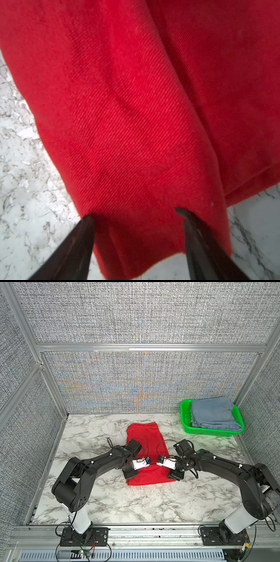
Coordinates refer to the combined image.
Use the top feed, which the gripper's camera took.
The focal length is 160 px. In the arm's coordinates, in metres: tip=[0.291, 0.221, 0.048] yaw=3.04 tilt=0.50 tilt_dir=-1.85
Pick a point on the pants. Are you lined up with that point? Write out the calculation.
Pants: pixel (138, 109)
Where the gripper would land: (139, 224)
Offset right in the image ≈ -0.003 m
Offset up in the image ≈ 0.065 m
Image right, in the arm's axes = (cos(yaw), sin(yaw)) = (cos(3.04), sin(3.04)) = (-0.995, 0.101)
Image up, in the arm's axes = (-sin(yaw), cos(yaw)) = (-0.101, -0.995)
Move = offset right × image right + offset up × image up = -0.003 × (-0.995, 0.101) + 0.065 × (-0.101, -0.995) = (-0.004, -0.065) m
Target = tip + move = (0.291, 0.221) + (-0.004, -0.065) = (0.287, 0.156) m
Length of the move = √((-0.004)² + (-0.065)²) = 0.065 m
Lined up (within 0.02 m)? 0.065 ≥ 0.02, so no
